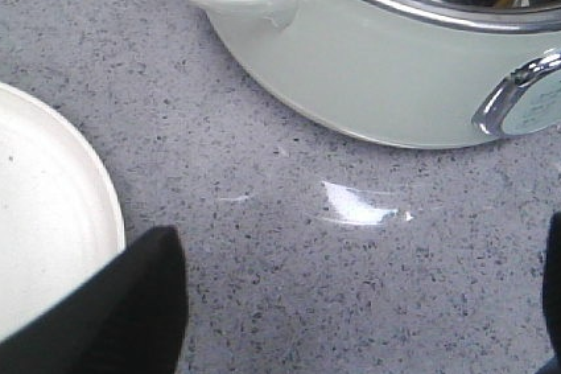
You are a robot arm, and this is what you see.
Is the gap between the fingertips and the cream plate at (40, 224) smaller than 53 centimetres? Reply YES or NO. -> YES
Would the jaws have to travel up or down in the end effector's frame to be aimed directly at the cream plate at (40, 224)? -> down
